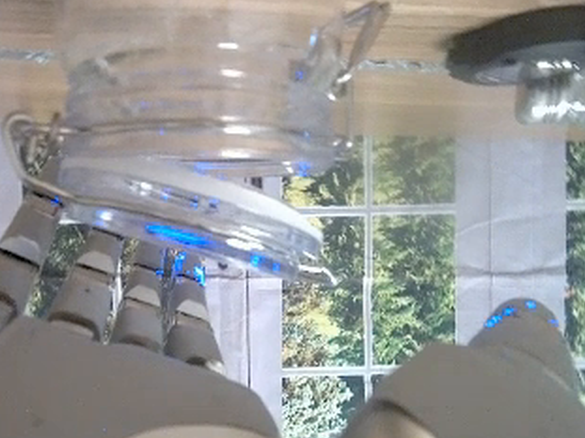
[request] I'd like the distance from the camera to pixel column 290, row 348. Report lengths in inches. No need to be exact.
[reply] 22 inches
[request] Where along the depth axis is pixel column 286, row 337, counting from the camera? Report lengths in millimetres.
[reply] 559 millimetres
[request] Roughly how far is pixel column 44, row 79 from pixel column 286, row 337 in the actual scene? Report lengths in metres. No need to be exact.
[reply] 0.40 metres
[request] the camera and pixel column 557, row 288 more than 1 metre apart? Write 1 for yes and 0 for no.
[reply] 0
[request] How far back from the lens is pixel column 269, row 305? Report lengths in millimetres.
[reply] 552 millimetres
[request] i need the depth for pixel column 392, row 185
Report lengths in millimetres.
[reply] 588 millimetres
